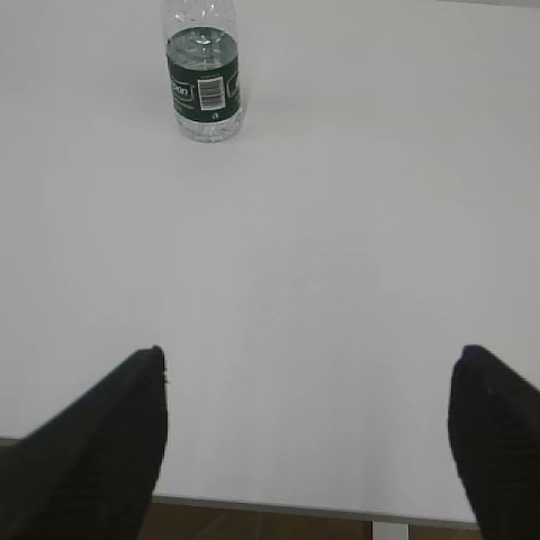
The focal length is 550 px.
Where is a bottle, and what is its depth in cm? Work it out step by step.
Location: (199, 27)
Edges: (169, 72), (238, 67)
Apparent span = √((238 − 169)² + (72 − 67)²) = 69 px
Real span ≈ 5.2 cm
Depth = focal length × real span ÷ apparent span = 550 × 5.2 ÷ 69 = 41.4 cm
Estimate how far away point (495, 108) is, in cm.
51.1
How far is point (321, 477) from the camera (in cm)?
30.7
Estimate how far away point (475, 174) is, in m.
0.458
